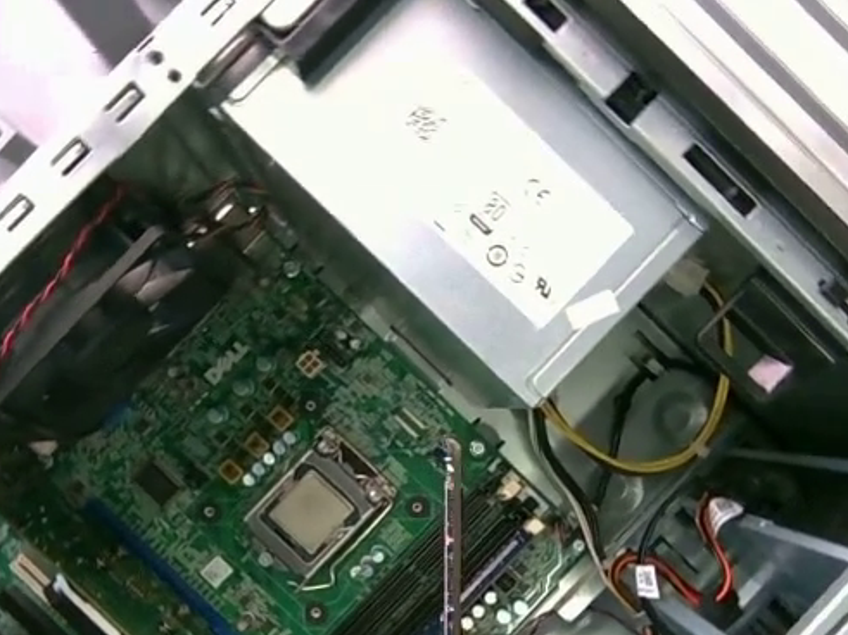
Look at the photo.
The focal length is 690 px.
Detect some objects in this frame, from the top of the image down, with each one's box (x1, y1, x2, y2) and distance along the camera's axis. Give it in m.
yellow cable: [541, 285, 734, 475], 0.330 m
black cable bundle: [594, 369, 651, 512], 0.362 m
black cable bundle: [528, 411, 606, 564], 0.349 m
square metal CPU: [245, 428, 394, 578], 0.344 m

